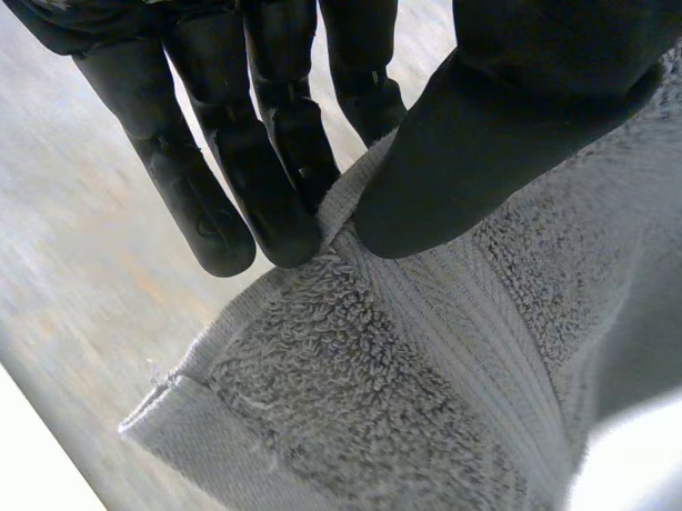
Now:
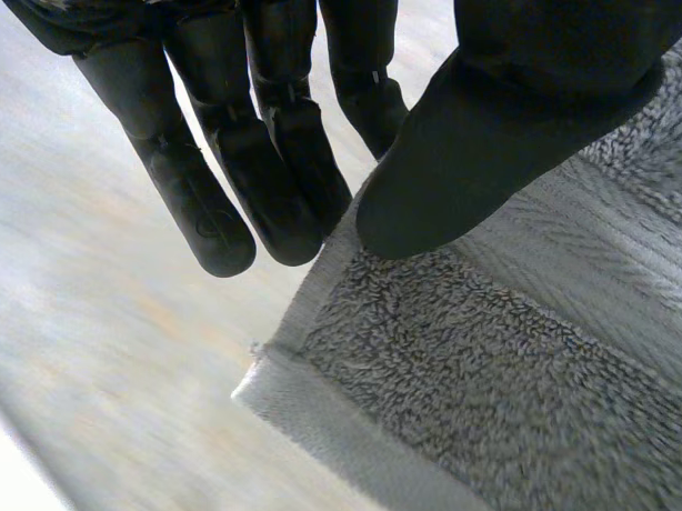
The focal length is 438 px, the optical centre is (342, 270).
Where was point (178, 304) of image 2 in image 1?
[164, 276]
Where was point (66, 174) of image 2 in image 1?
[70, 153]
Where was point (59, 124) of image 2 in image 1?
[66, 107]
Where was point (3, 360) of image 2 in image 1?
[6, 314]
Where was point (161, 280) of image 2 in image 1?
[151, 253]
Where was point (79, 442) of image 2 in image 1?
[70, 390]
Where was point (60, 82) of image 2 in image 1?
[68, 68]
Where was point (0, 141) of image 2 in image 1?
[11, 118]
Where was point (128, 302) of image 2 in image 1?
[120, 271]
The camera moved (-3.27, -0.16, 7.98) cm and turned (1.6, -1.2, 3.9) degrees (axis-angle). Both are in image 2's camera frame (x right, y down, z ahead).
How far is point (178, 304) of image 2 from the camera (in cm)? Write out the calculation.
Match in image 1: (164, 276)
Lens distortion: small
Corrected for the turn = (164, 276) rotated by (-1.6, 1.2, -3.9) degrees = (176, 300)
Disparity in y = 300 - 304 = -4 px, too small to triangulate
Depth ≈ 55.8 cm
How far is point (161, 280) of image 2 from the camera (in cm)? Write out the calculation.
Match in image 1: (151, 253)
Lens distortion: small
Corrected for the turn = (151, 253) rotated by (-1.6, 1.2, -3.9) degrees = (162, 278)
Disparity in y = 278 - 280 = -2 px, too small to triangulate
Depth ≈ 56.4 cm
